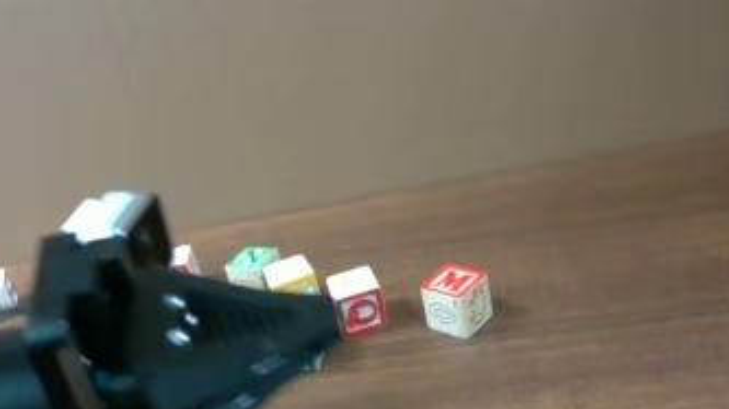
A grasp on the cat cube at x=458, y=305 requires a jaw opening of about 4.1 centimeters.
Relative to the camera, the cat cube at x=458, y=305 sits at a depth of 42.0 centimeters.
